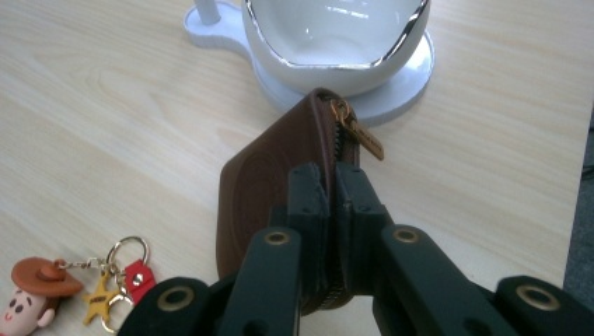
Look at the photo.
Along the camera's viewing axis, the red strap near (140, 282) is 20.5 centimetres out.
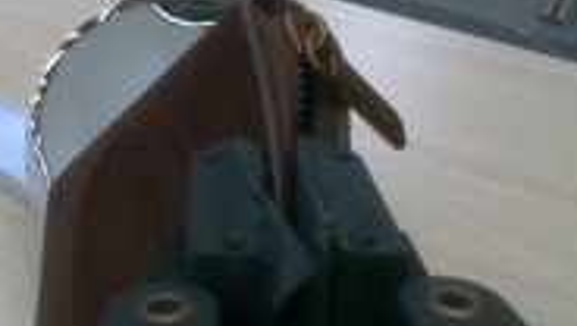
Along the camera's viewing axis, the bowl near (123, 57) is 28.6 centimetres out.
